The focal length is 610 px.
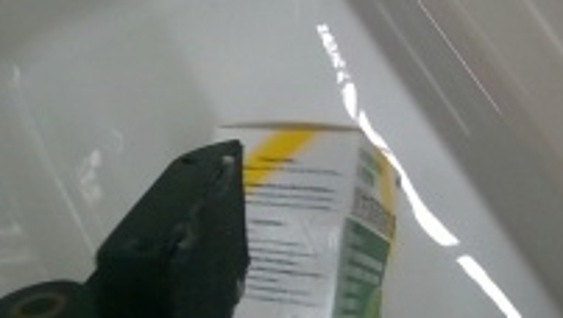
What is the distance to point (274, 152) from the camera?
0.624 feet

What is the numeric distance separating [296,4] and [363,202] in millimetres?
95

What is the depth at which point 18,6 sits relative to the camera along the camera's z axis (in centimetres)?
22.3

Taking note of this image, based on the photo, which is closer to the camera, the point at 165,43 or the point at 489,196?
the point at 489,196

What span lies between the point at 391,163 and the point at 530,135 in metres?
0.05

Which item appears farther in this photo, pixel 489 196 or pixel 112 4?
pixel 112 4

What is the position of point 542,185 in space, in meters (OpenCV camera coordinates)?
(0.096, 0.010, 0.213)

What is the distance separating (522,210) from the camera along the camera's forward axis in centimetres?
21.2

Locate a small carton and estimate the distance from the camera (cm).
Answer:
(319,244), 17.6 cm

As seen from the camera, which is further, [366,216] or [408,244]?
[408,244]

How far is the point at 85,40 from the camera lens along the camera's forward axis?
0.25 meters

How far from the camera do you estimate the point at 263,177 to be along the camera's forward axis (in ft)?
0.61

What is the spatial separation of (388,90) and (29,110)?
13.4 cm

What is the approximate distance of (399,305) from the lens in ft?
0.68

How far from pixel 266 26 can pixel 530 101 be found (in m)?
0.11

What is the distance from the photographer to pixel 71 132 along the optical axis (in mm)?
236

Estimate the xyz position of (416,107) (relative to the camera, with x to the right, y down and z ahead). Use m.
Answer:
(0.052, -0.020, 0.226)

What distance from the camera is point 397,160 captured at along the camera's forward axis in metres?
0.22
